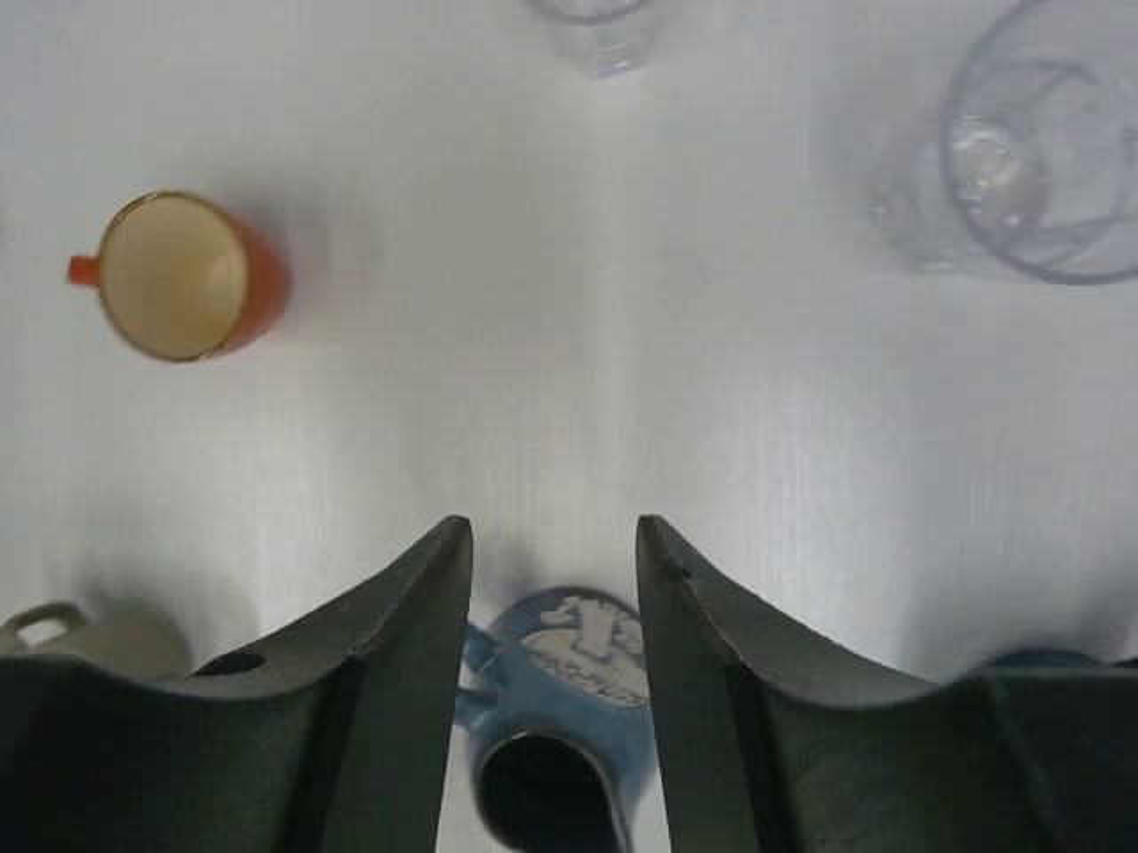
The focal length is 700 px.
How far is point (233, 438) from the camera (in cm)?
32.8
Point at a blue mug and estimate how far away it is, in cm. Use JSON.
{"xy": [555, 711], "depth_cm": 24.5}
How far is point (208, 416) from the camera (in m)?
0.329
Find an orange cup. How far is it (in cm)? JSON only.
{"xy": [191, 285], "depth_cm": 30.1}
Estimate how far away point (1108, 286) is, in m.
0.278
